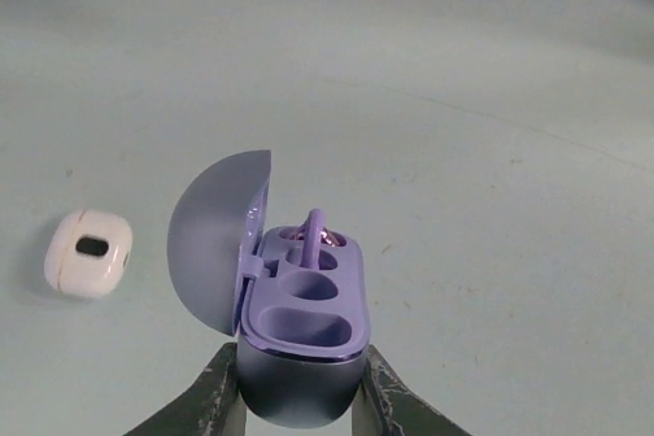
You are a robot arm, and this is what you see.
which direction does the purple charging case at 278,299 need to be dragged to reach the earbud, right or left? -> left
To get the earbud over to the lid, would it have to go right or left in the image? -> right
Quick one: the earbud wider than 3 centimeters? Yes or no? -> Yes.
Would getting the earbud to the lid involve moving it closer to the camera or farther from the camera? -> closer
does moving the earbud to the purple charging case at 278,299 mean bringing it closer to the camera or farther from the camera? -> closer
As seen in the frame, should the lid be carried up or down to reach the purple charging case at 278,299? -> down
